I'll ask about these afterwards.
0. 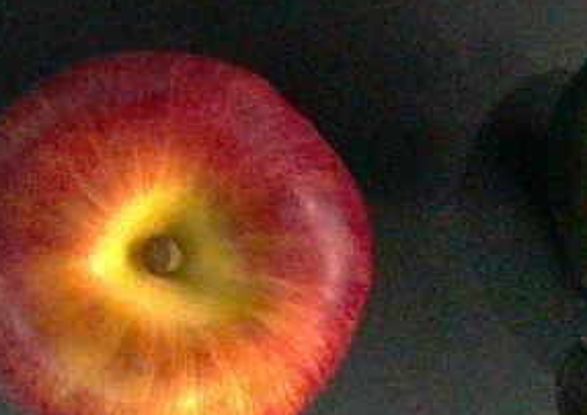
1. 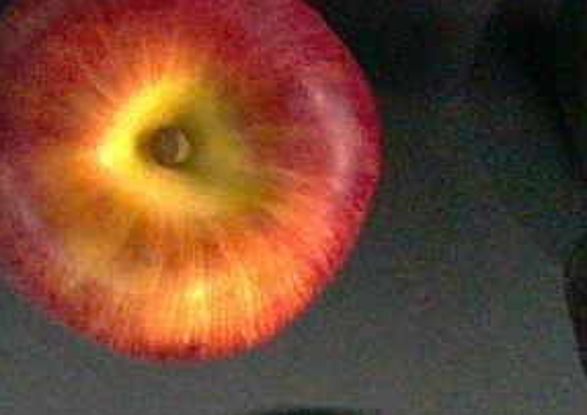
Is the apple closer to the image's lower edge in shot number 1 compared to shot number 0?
no
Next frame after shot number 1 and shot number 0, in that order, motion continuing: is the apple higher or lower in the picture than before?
lower
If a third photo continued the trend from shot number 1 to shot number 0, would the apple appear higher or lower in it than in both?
lower
